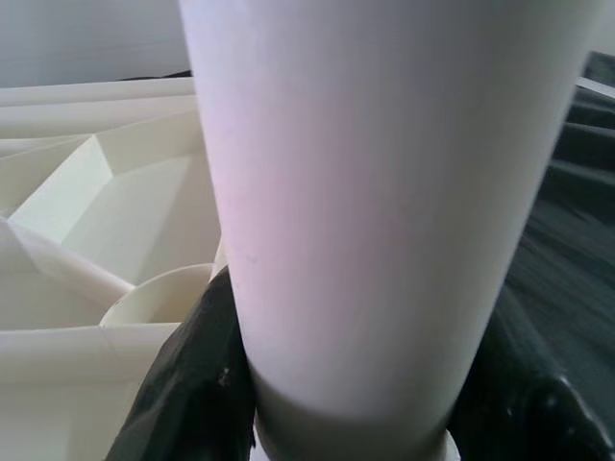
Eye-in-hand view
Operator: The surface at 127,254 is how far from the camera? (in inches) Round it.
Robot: 9 inches
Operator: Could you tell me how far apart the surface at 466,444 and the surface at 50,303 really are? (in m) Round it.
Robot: 0.21 meters
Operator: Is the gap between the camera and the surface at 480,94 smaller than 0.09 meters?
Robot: Yes
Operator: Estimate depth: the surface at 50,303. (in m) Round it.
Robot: 0.20 meters
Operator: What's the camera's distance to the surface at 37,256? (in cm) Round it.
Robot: 22 centimeters
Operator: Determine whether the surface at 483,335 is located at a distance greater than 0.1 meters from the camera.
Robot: No
